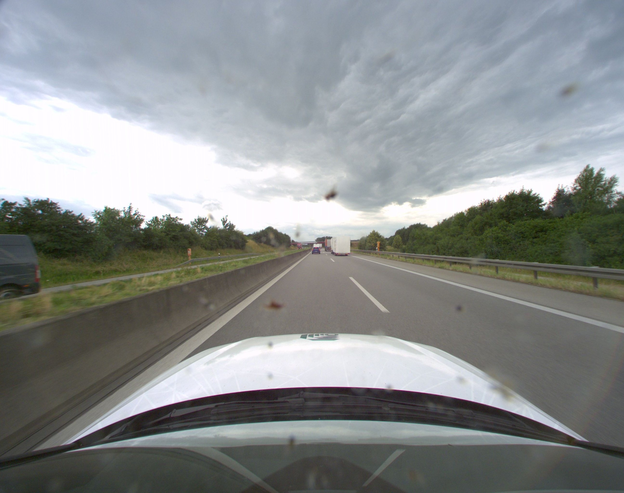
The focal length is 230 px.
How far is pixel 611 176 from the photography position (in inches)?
1334

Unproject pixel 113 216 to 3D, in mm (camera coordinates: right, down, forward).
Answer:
(-21510, -3045, 24817)

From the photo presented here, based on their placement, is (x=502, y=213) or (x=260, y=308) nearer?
(x=260, y=308)

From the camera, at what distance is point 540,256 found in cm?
2696

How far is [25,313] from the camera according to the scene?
2770mm

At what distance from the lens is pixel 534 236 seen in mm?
31369

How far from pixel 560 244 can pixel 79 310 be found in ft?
122

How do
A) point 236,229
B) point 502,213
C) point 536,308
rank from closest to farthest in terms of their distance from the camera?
point 536,308, point 502,213, point 236,229

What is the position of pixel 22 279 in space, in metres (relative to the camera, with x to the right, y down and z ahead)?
(-10.15, 1.17, 8.06)

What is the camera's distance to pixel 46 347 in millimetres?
2266

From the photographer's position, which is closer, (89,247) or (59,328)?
(59,328)

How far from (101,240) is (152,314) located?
2659 cm

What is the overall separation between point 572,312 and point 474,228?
50974 millimetres

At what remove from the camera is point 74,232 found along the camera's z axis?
1992cm

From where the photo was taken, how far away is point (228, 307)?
6.00 m

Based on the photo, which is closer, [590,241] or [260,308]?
[260,308]

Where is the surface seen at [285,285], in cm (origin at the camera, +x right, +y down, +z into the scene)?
(-121, 158, 918)

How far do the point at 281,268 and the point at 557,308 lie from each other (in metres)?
12.7

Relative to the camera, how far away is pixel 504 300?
6232mm

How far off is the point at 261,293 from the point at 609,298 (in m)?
9.80

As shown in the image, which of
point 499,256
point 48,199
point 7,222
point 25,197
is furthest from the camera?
point 499,256

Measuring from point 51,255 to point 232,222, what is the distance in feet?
180

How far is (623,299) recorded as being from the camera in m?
6.04
